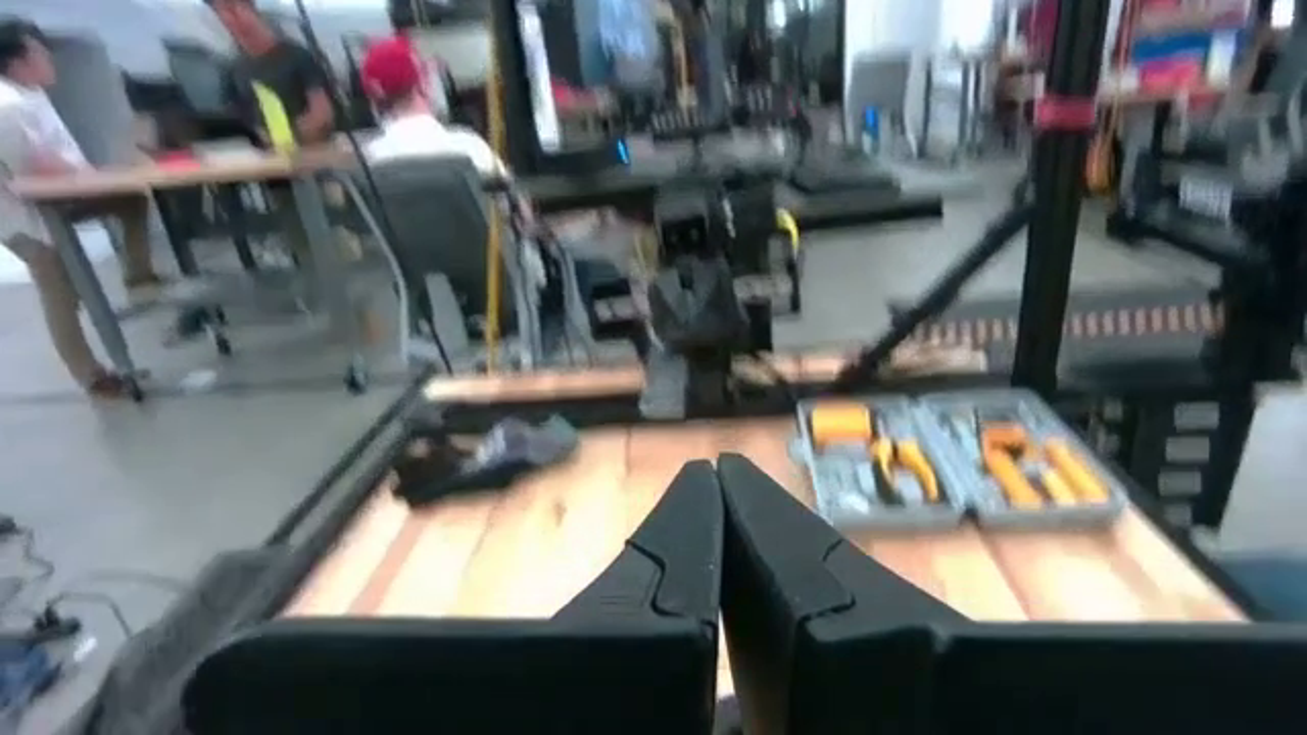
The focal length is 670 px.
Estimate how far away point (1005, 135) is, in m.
5.13
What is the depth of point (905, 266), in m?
3.52
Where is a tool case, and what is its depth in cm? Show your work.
Location: (860, 431)
Edges: (808, 468), (951, 460)
Apparent span = √((951 - 808)² + (468 - 460)²) = 143 px
Real span ≈ 13.4 cm
Depth = focal length × real span / apparent span = 670 × 13.4 / 143 = 62.8 cm
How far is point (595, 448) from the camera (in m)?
0.76
